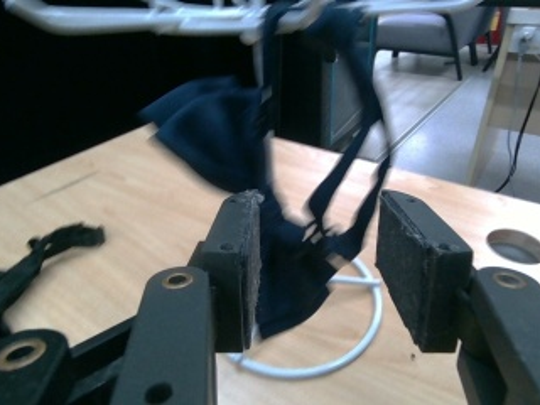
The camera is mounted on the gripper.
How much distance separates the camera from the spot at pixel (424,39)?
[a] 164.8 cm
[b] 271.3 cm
b
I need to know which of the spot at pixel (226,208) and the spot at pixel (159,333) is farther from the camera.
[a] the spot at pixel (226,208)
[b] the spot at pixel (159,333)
a
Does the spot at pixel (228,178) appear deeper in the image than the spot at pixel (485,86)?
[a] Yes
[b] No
b
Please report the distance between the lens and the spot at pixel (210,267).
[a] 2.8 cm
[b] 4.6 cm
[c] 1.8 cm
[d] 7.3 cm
d
